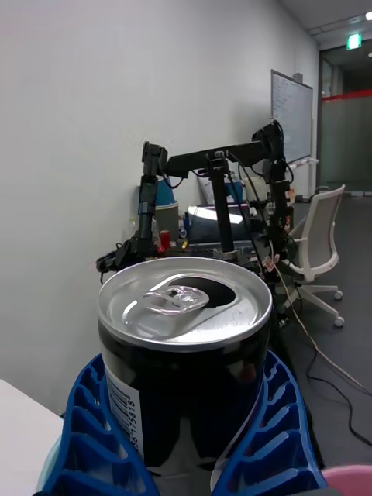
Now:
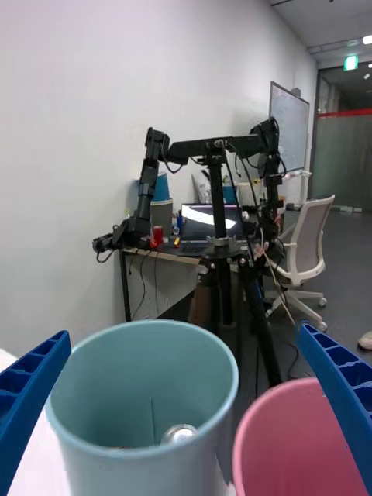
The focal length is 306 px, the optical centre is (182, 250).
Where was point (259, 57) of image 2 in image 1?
[257, 46]
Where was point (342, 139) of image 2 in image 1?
[349, 121]
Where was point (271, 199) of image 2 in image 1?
[279, 206]
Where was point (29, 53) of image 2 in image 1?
[21, 67]
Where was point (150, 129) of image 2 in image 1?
[147, 143]
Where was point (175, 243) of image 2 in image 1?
[183, 247]
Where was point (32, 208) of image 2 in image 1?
[35, 225]
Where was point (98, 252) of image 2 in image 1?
[102, 272]
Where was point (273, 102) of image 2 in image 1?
[274, 91]
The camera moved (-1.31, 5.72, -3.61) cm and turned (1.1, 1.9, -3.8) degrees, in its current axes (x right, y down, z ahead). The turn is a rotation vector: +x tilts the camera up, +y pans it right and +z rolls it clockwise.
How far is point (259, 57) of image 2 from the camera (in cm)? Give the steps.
Same point in image 1: (257, 46)
Lens distortion: too large to triangulate
Estimated depth ≈ 338.6 cm
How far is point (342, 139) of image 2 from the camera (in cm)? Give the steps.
Same point in image 1: (349, 121)
Lens distortion: small
With the camera's turn undone = (349, 121) rotated by (-1.1, -1.9, 3.8) degrees = (343, 141)
Shift in y = 141 - 139 = 2 px, too small to triangulate
Estimated depth ≈ 614.7 cm
